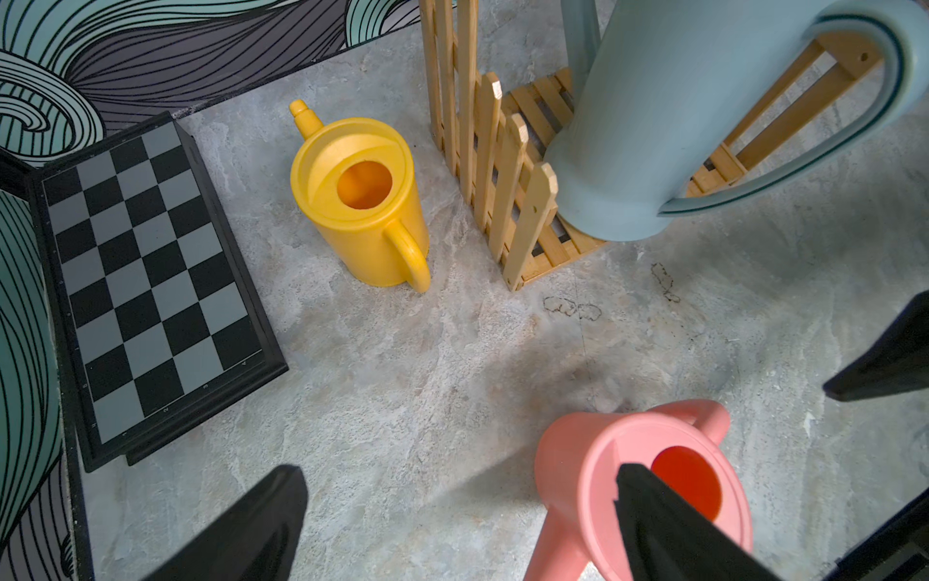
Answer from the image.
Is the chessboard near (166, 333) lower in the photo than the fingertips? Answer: Nope
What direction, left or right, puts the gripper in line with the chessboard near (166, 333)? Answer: Left
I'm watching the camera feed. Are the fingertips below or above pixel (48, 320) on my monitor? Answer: Below
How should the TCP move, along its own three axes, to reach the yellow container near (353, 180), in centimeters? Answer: Left 8.4 centimeters, up 4.8 centimeters, forward 20.8 centimeters
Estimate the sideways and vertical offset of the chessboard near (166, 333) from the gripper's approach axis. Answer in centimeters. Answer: Left 26.7 centimeters, down 7.5 centimeters
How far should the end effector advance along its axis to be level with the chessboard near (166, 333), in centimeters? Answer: 18.9 centimeters
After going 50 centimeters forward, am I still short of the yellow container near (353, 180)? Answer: Nope
